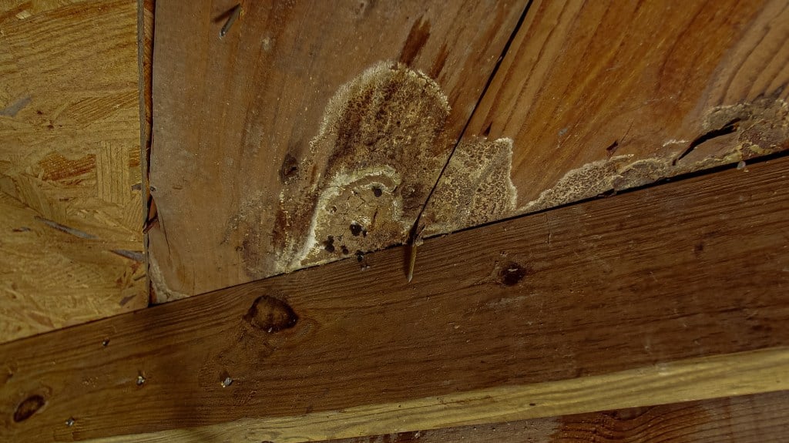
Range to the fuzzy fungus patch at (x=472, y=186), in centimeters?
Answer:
41.2 cm or so.
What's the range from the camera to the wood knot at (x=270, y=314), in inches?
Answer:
Close to 18.7 in.
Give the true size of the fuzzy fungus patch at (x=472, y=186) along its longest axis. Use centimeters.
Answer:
Roughly 8.5 cm.
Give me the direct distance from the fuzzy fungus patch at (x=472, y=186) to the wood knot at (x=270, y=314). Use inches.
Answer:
Approximately 7.3 in.
